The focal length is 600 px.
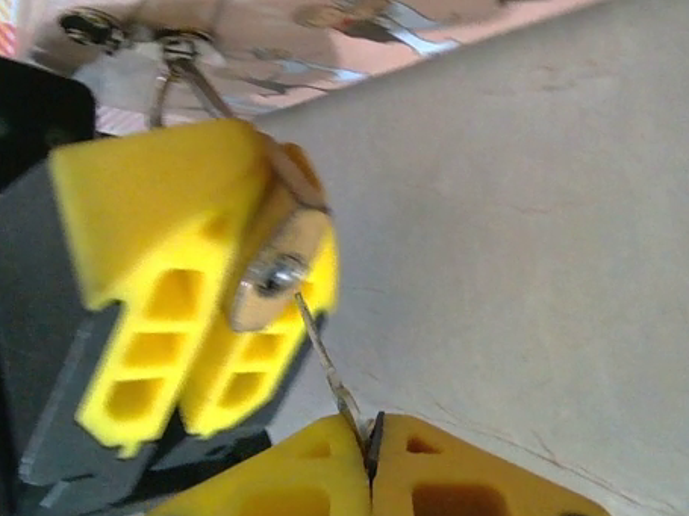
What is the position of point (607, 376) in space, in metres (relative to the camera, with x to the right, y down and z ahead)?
(0.052, 0.023, 0.116)

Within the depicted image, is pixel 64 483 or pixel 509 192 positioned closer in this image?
pixel 64 483

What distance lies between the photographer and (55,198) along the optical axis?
107 millimetres

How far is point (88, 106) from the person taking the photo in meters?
0.183

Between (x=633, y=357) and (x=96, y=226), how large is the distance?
3.93 inches

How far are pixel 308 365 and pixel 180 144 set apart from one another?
0.410 feet

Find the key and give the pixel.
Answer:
(333, 376)

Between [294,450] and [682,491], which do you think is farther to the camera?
[682,491]

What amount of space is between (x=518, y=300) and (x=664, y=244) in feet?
0.119

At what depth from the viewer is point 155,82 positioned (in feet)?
0.568

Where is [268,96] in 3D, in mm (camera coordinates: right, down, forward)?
(-25, -54, 196)

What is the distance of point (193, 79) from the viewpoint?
0.142m

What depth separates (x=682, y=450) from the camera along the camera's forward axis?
0.104m

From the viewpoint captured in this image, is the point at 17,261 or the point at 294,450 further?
the point at 17,261

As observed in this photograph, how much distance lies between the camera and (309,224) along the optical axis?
10.5cm

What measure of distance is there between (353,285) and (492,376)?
63 millimetres

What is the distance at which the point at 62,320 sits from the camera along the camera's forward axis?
101 millimetres

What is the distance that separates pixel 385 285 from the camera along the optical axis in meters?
0.178
